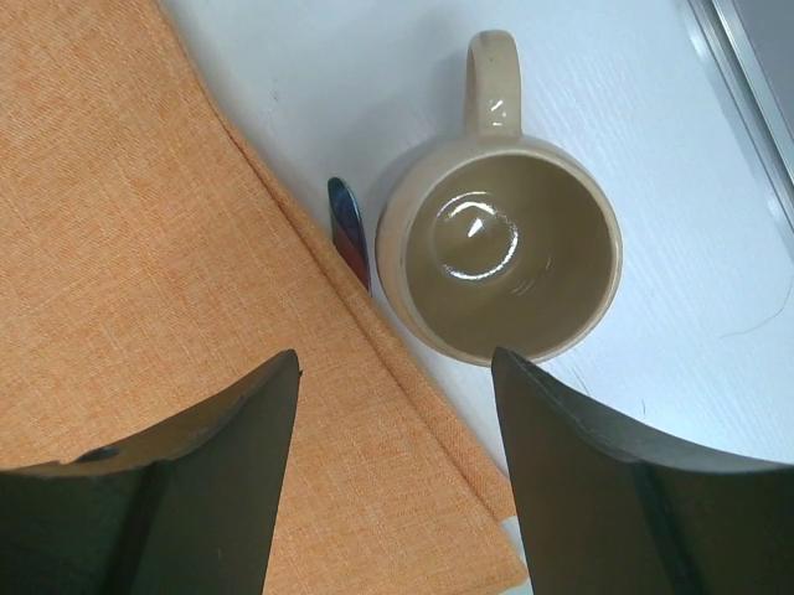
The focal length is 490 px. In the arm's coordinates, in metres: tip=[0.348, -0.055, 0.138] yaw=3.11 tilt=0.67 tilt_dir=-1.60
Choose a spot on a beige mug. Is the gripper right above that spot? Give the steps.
Beige mug: pixel (496, 248)
Spot straight below the gripper: (395, 318)
Offset right in the picture ≈ 0.053 m
Offset up in the picture ≈ 0.023 m
Picture right, in the arm's axes = (cos(yaw), sin(yaw)) = (cos(3.11), sin(3.11)) = (-1.000, 0.032)
Picture up, in the arm's axes = (-sin(yaw), cos(yaw)) = (-0.032, -1.000)
Move = offset right × picture right + offset up × picture up = 0.053 × (-1.000, 0.032) + 0.023 × (-0.032, -1.000) = (-0.054, -0.021) m
Goal = tip + move = (0.348, -0.055) + (-0.054, -0.021) = (0.294, -0.076) m
Distance to move = √((-0.054)² + (-0.021)²) = 0.058 m
Lined up (within 0.02 m)? 0.058 ≥ 0.02, so no
